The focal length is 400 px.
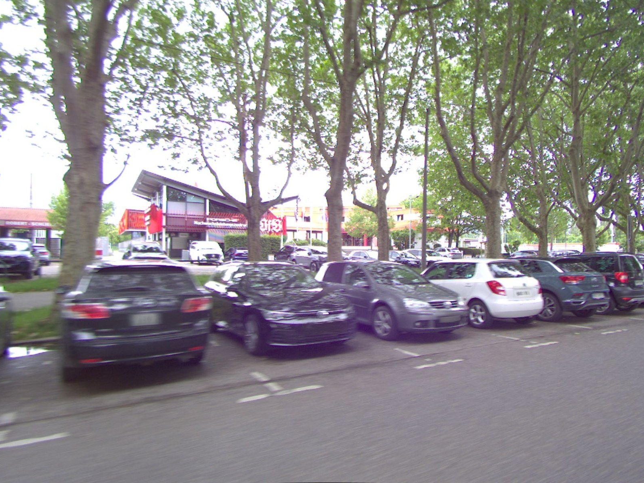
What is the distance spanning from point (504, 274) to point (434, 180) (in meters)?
27.4

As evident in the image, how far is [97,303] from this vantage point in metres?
4.43

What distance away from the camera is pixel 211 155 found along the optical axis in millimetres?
23452

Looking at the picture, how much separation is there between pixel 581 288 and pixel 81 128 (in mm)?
11868

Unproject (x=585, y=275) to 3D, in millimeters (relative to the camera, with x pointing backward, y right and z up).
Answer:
(-9317, 6272, -782)

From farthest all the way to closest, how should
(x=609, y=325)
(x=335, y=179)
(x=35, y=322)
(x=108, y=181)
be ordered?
(x=108, y=181) > (x=335, y=179) > (x=609, y=325) > (x=35, y=322)

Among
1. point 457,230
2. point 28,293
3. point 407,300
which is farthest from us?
point 457,230

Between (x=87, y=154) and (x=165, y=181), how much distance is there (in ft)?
101

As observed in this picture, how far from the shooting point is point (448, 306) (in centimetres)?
708

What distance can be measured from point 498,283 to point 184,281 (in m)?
6.42

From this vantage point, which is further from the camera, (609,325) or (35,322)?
(609,325)

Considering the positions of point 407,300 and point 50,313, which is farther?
point 50,313

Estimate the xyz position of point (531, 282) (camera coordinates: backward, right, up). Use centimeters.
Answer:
(-866, 463, -88)

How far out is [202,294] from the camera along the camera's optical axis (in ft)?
16.7

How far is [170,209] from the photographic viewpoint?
125ft

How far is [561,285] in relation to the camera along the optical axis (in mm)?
9212

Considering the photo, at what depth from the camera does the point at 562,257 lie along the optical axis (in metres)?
9.72

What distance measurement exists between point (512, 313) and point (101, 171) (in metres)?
14.7

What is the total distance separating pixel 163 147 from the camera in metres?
21.2

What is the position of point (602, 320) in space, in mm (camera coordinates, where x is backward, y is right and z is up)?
(-9054, 6493, -1757)

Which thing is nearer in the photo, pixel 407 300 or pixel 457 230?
pixel 407 300

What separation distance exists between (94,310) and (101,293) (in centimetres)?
19

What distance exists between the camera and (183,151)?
21.8m
